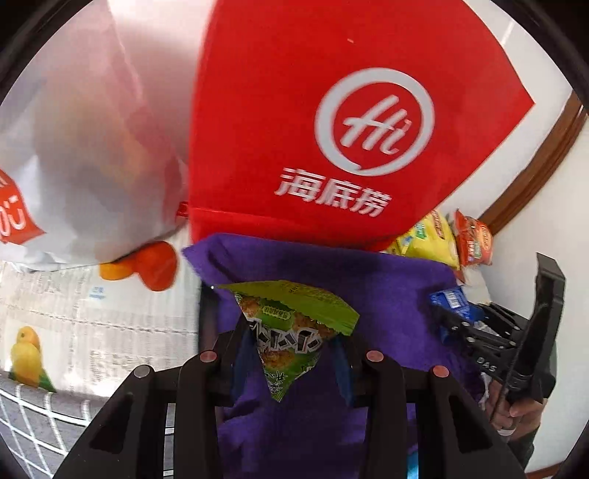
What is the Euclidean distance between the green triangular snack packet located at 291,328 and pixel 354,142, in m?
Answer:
0.119
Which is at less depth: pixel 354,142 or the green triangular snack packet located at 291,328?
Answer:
green triangular snack packet located at 291,328
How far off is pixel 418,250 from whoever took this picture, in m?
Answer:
0.271
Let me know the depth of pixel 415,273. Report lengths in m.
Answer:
0.261
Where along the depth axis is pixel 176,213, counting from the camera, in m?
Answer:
0.198
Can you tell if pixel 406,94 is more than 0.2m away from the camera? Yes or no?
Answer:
No.
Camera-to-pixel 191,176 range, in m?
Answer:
0.139
